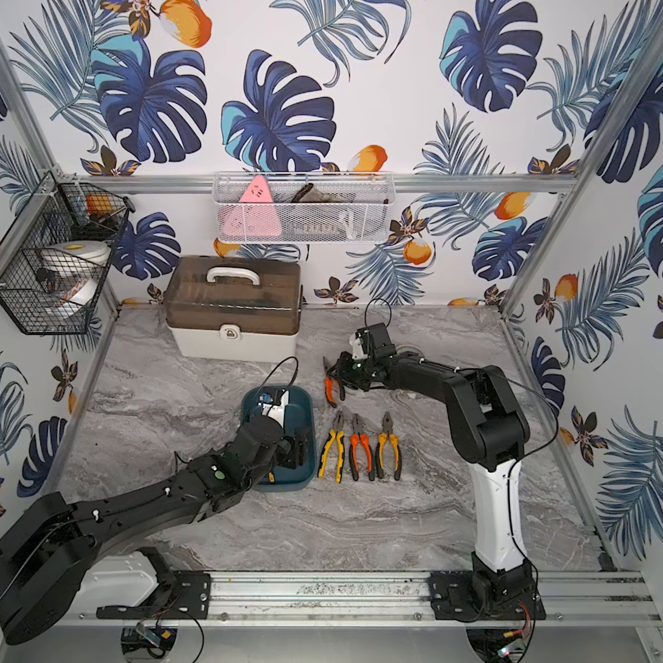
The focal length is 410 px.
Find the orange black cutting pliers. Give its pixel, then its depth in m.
(388, 433), 0.962 m
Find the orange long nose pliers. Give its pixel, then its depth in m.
(355, 438), 0.959 m
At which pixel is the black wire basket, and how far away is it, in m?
(51, 270), 0.824 m
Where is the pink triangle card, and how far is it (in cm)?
(253, 216), 88.5 cm
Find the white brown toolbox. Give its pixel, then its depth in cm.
(219, 308), 95.2 cm
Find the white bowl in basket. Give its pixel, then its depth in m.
(65, 267), 0.818 m
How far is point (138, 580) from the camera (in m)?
0.603
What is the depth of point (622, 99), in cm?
80.7
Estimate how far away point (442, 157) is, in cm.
92.0
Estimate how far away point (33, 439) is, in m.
0.903
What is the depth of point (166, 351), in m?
1.134
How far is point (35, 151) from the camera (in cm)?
87.2
